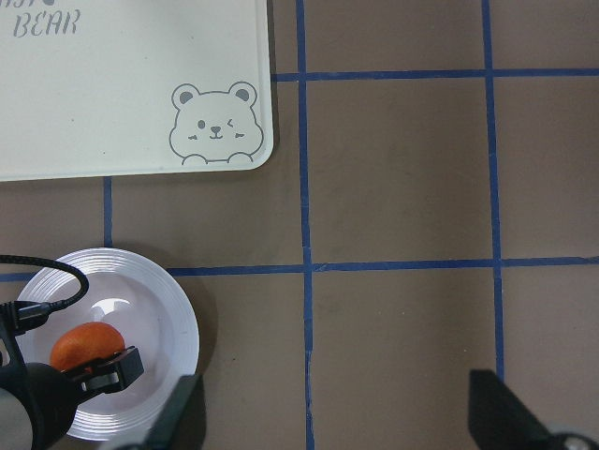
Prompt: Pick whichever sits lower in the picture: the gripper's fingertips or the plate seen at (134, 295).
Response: The gripper's fingertips are lower in the picture.

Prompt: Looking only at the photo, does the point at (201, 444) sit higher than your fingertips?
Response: No.

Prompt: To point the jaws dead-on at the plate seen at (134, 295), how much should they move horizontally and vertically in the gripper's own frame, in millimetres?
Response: The alignment correction needed for the plate seen at (134, 295) in gripper coordinates is 215 millimetres left and 60 millimetres down.

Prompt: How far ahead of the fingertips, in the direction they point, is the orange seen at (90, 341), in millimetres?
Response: About 298 millimetres.

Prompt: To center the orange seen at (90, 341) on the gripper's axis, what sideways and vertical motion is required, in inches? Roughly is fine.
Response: It's 9 inches left and 4 inches down in the gripper's frame.

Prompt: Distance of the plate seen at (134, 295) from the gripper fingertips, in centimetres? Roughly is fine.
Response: roughly 42 centimetres

